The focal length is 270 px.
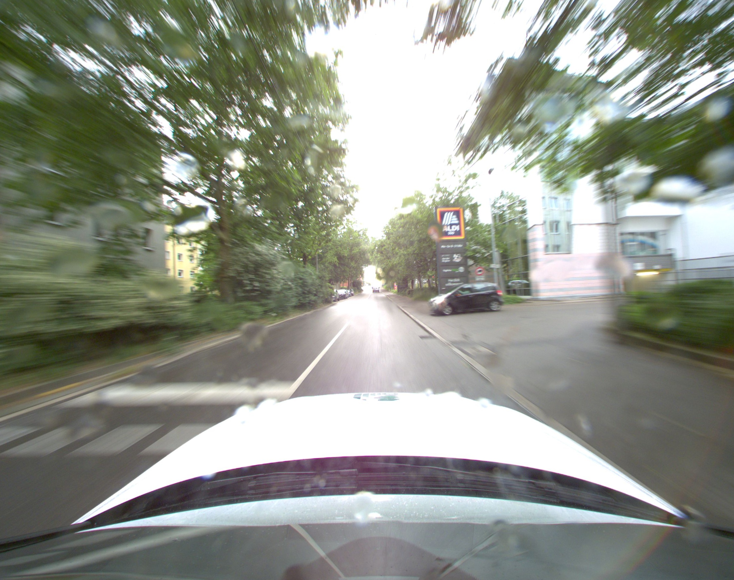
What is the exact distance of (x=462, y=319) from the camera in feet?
39.6

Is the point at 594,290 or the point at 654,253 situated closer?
the point at 594,290

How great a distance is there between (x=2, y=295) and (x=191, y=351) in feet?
10.6

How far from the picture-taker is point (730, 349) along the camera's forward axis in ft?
14.1

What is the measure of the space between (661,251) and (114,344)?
36724 mm

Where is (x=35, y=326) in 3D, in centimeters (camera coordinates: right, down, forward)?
(-528, 58, 430)

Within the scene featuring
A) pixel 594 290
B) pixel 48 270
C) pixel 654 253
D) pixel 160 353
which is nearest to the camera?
pixel 48 270

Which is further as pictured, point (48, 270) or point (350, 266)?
point (350, 266)

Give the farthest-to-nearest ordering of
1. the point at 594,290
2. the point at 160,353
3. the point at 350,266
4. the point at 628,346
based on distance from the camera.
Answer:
the point at 350,266 → the point at 594,290 → the point at 160,353 → the point at 628,346

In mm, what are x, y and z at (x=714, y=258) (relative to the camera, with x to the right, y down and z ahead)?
(27268, -2360, 21898)

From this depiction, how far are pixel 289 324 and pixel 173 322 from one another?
6.07 meters

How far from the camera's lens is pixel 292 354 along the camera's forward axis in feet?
21.5

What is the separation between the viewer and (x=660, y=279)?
6.98 metres

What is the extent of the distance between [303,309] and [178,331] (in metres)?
11.6

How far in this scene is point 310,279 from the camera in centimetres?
2200

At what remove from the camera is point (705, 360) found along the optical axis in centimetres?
437

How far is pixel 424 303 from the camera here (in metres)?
22.3

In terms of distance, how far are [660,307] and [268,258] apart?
1270 centimetres

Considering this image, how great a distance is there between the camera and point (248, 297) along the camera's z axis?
1293 centimetres

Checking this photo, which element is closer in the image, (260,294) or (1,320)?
(1,320)

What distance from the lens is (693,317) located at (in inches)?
187

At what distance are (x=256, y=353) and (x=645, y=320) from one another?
8.62 metres

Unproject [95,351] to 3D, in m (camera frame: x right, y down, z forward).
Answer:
(-5.38, 1.20, 5.35)
